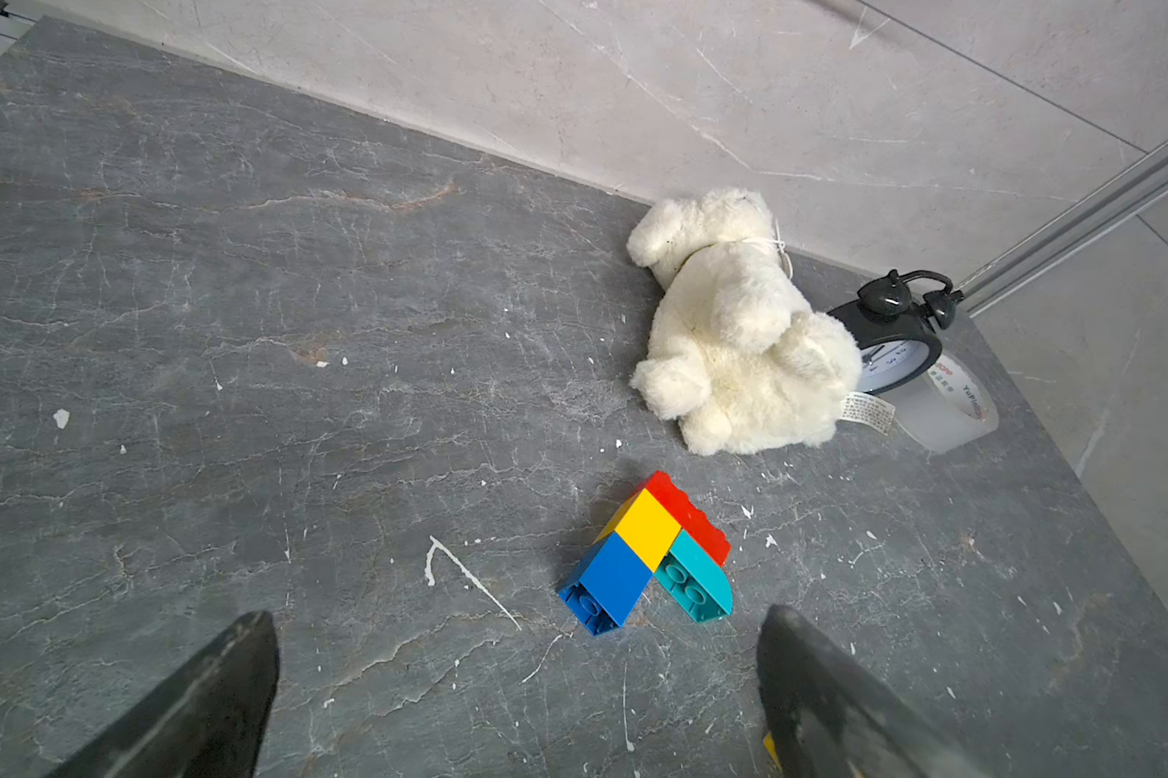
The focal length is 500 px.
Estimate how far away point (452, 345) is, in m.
0.369
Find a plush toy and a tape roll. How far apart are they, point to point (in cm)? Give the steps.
Plush toy: at (751, 366), depth ≈ 36.5 cm
Tape roll: at (943, 403), depth ≈ 47.6 cm
Gap across the image ≈ 24.0 cm
Depth gap = 47.6 − 36.5 = 11.1 cm
Straight-line distance = √(gap across the image² + depth gap²) = √(24.0² + 11.1²) = 26.4 cm
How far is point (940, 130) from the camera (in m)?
0.542
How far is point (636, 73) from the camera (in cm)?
48.7
